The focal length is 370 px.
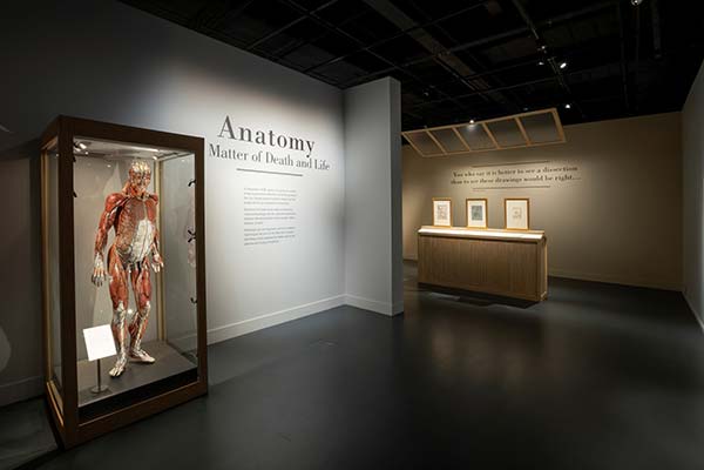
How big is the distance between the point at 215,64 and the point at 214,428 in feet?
11.9

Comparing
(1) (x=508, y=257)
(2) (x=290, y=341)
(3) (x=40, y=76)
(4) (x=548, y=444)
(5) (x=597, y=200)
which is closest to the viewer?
(4) (x=548, y=444)

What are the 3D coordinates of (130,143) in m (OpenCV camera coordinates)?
(-1.57, -0.64, 2.60)

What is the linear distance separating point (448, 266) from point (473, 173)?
3346 millimetres

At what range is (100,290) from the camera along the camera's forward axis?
2.85 metres

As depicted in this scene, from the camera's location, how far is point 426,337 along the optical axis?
4.36 m

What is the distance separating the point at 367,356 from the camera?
3795mm

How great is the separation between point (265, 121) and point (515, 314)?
14.4 ft

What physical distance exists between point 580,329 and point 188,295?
181 inches

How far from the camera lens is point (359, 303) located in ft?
18.5

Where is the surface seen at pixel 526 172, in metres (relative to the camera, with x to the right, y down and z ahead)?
(4.05, -1.46, 8.54)

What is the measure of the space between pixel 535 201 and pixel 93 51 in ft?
27.5

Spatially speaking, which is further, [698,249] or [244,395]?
[698,249]

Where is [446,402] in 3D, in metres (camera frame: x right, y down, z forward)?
(0.74, 1.31, 2.88)

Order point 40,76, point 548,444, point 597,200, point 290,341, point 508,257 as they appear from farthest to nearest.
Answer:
1. point 597,200
2. point 508,257
3. point 290,341
4. point 40,76
5. point 548,444

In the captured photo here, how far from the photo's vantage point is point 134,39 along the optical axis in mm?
3465

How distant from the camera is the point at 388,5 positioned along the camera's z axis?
3902 millimetres

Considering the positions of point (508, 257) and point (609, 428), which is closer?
point (609, 428)

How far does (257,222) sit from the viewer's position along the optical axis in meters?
4.53

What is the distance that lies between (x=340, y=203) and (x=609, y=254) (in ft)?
19.5

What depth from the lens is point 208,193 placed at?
4051 mm

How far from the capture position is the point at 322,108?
5.36m

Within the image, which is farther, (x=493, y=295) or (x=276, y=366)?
(x=493, y=295)
